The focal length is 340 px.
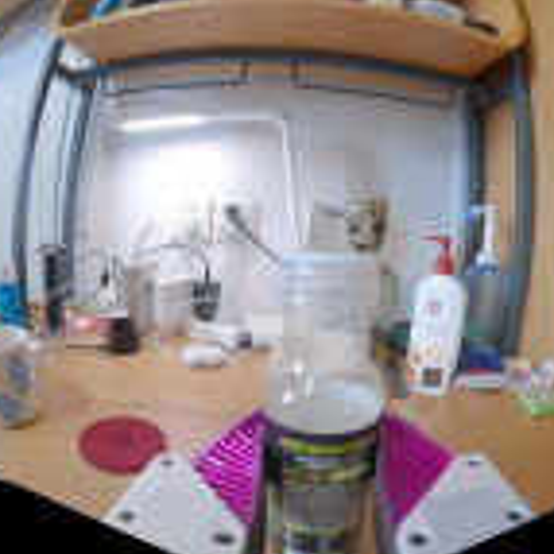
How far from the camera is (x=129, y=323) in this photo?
48.0 centimetres

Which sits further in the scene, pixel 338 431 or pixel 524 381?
pixel 524 381

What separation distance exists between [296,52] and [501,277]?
0.531 meters

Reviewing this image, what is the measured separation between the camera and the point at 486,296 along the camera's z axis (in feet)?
1.800

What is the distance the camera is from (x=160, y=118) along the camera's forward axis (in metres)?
0.633

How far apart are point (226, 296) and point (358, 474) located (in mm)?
552

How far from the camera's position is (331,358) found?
0.103 m

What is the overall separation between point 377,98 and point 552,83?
368 mm

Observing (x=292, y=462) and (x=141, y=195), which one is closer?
(x=292, y=462)

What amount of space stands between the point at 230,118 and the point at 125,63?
25.0cm

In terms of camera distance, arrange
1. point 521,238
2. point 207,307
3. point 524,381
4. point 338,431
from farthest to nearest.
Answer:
1. point 207,307
2. point 521,238
3. point 524,381
4. point 338,431

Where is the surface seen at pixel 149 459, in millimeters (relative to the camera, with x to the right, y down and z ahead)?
(-114, 155, 245)

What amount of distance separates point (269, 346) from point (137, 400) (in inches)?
9.80

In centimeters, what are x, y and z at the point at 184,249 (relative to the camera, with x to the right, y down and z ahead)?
(-18.5, -5.3, 65.3)

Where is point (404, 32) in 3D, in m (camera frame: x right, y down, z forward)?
(0.181, -0.373, 0.386)

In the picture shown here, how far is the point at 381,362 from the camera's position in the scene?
1.627 ft

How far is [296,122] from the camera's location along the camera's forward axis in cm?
62.3

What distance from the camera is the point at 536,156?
394 mm

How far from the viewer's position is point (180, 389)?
0.385 metres

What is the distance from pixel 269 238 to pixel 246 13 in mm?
415

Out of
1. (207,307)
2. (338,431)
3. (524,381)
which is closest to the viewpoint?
(338,431)

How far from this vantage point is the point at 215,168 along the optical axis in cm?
64.0

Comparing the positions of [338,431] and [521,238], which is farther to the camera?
[521,238]
